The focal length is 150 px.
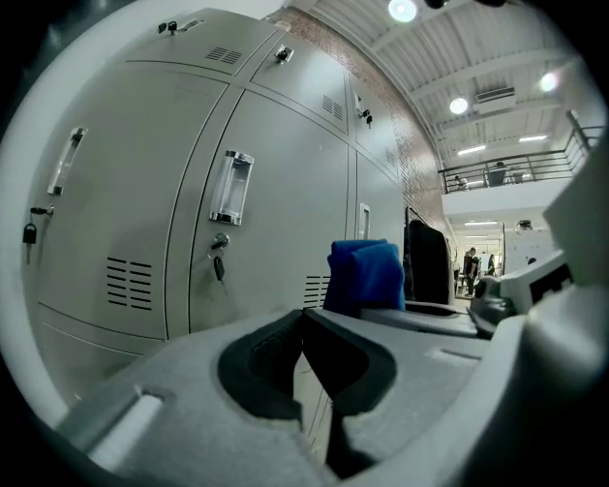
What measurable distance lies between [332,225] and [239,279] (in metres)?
0.189

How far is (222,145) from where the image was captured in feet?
0.556

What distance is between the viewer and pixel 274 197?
21.4 centimetres

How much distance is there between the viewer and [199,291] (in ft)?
0.515

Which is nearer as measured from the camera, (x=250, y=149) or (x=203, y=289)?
(x=203, y=289)

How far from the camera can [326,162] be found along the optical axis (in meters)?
0.274

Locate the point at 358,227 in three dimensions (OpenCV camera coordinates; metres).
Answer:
(0.124, -0.038, 0.320)

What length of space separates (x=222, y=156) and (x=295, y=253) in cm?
18.2

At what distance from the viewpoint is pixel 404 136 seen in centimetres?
180.5

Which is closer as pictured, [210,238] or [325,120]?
[210,238]

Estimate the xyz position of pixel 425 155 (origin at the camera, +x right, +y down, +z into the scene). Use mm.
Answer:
(2885, -2097, 2569)

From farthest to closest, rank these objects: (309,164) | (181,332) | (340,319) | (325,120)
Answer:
(325,120) → (309,164) → (181,332) → (340,319)

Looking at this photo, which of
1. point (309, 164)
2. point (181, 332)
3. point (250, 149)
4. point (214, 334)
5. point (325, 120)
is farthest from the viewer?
point (325, 120)

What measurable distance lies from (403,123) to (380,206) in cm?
310.1

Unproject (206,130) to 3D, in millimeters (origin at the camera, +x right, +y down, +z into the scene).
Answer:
(-141, -164, 155)

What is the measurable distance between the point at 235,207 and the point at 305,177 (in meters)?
0.132

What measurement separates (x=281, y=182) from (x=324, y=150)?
135 millimetres

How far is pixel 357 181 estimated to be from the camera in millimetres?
325

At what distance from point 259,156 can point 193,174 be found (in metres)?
0.101

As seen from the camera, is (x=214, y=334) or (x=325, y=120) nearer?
(x=214, y=334)

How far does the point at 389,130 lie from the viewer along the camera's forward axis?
485 mm

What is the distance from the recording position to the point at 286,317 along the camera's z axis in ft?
0.311

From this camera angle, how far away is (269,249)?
210mm
